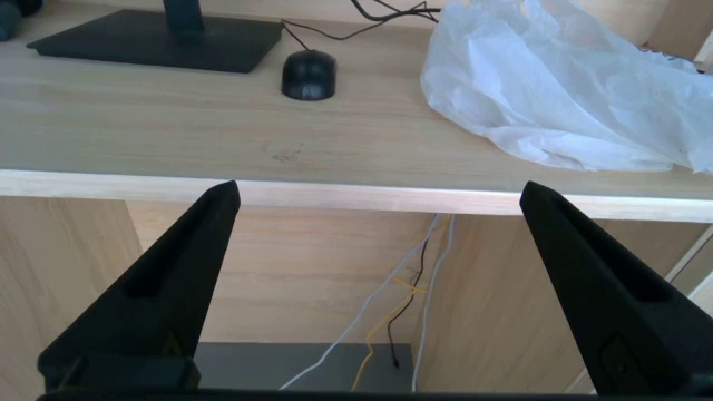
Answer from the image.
which is nearer, the surface at (x=466, y=198) or the surface at (x=525, y=354)

surface at (x=466, y=198)

which is nearer, the surface at (x=599, y=93) or the surface at (x=76, y=241)

surface at (x=599, y=93)

which is nearer, the bag at (x=557, y=77) or the surface at (x=206, y=246)

surface at (x=206, y=246)

which is nearer, the surface at (x=231, y=85) or the surface at (x=221, y=355)

surface at (x=231, y=85)

Can you estimate how far the surface at (x=221, y=355) is from the bag at (x=557, y=77)? (Unit: centimeters)

116.8

